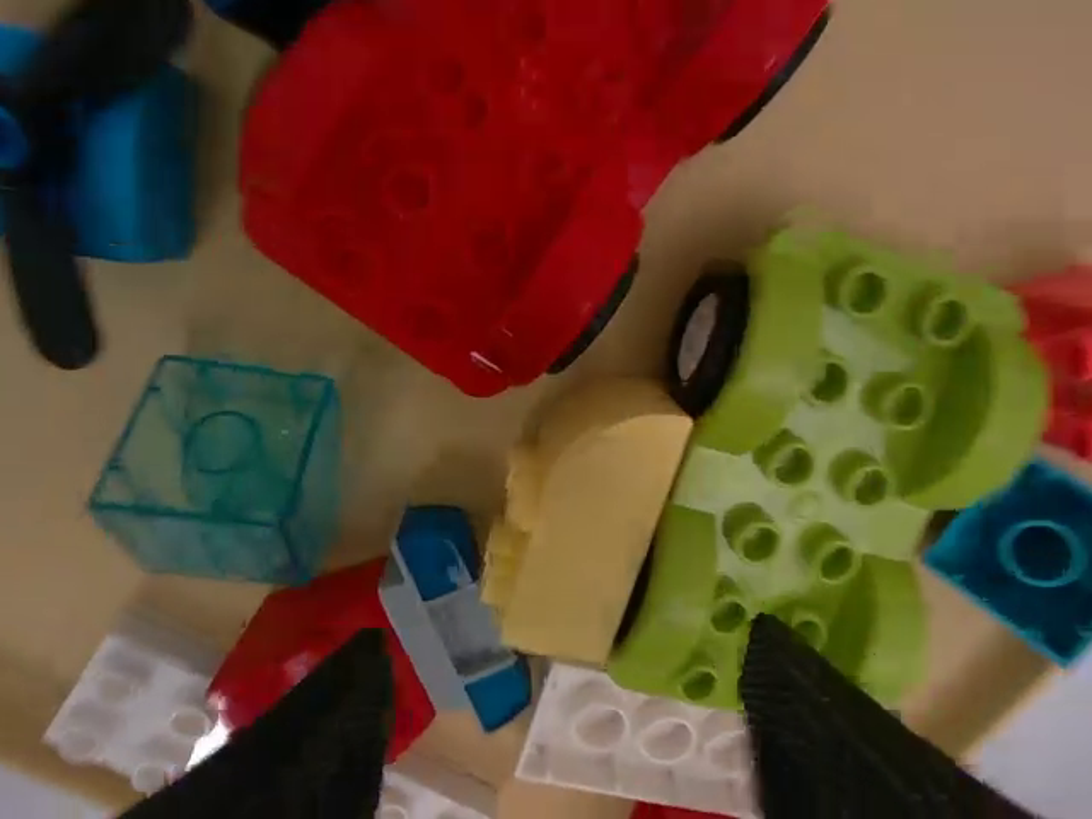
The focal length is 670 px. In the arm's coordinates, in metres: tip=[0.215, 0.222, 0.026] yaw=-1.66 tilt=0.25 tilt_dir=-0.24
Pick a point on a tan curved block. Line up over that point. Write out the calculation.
Tan curved block: at (601, 522)
Going straight down, the gripper lands at: (558, 584)
Gap right in the image ≈ 0.007 m
Gap up in the image ≈ 0.012 m
Image right, in the arm's axes = (cos(yaw), sin(yaw)) = (cos(-1.66), sin(-1.66)) = (-0.089, -0.996)
Image up, in the arm's axes = (-sin(yaw), cos(yaw)) = (0.996, -0.089)
Move = gap right × image right + gap up × image up = 0.007 × (-0.089, -0.996) + 0.012 × (0.996, -0.089) = (0.011, -0.008) m
Goal = tip + move = (0.215, 0.222) + (0.011, -0.008) = (0.226, 0.214) m
Length of the move = √(0.011² + (-0.008)²) = 0.014 m
Lined up already (within 0.02 m)? 0.014 < 0.02, so yes
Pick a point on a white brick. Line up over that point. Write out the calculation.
White brick: at (633, 737)
Going straight down, the gripper lands at: (558, 584)
Gap right in the image ≈ 0.016 m
Gap up in the image ≈ -0.046 m
Image right, in the arm's axes = (cos(yaw), sin(yaw)) = (cos(-1.66), sin(-1.66)) = (-0.089, -0.996)
Image up, in the arm's axes = (-sin(yaw), cos(yaw)) = (0.996, -0.089)
Move = gap right × image right + gap up × image up = 0.016 × (-0.089, -0.996) + (-0.046) × (0.996, -0.089) = (-0.047, -0.012) m
Goal = tip + move = (0.215, 0.222) + (-0.047, -0.012) = (0.168, 0.210) m
Length of the move = √((-0.047)² + (-0.012)²) = 0.049 m
Lined up already (within 0.02 m)? 0.049 ≥ 0.02, so no
